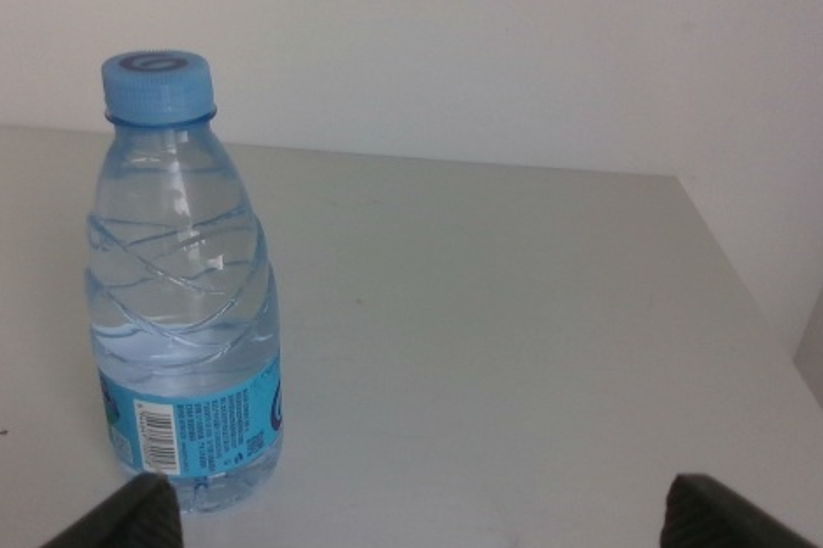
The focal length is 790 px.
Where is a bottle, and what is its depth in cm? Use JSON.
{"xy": [179, 279], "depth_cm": 25.0}
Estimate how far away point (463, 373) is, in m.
0.383
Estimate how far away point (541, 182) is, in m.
0.598
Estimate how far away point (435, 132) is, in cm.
60.7
